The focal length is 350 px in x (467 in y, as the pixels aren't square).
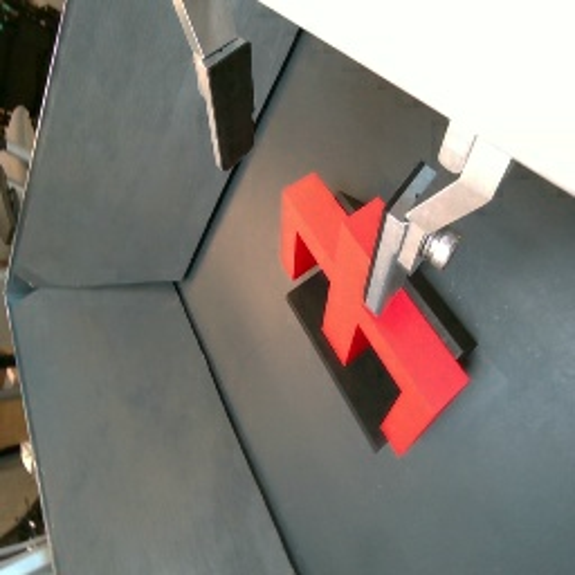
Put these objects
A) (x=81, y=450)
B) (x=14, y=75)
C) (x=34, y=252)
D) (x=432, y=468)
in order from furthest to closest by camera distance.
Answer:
1. (x=14, y=75)
2. (x=34, y=252)
3. (x=81, y=450)
4. (x=432, y=468)

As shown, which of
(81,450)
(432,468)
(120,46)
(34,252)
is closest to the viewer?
(432,468)

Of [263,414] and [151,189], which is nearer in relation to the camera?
[263,414]

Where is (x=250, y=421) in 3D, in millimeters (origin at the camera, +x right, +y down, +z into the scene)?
(-34, 110, 384)

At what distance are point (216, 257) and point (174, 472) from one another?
18.7 cm

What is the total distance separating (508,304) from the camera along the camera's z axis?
234 mm

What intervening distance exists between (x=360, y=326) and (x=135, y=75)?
30.9 cm

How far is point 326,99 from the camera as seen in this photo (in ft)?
1.072

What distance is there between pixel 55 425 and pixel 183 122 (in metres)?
0.298

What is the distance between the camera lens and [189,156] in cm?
39.3

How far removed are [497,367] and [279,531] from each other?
24.0 centimetres

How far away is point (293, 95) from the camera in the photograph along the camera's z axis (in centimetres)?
35.2

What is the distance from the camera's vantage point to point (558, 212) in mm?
218

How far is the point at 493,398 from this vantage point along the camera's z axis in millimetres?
239

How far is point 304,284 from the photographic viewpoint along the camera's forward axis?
1.018 ft

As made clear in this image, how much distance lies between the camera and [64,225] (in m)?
0.441

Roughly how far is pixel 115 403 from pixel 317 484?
24.4 cm

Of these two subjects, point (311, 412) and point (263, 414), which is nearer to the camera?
point (311, 412)

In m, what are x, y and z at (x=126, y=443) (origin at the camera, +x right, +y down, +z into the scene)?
(-0.172, 0.131, 0.389)

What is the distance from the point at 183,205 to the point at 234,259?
0.081 metres

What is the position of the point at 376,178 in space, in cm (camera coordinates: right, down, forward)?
(8.0, -6.9, 29.5)

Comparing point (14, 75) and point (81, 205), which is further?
point (14, 75)

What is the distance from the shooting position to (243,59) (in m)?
0.143
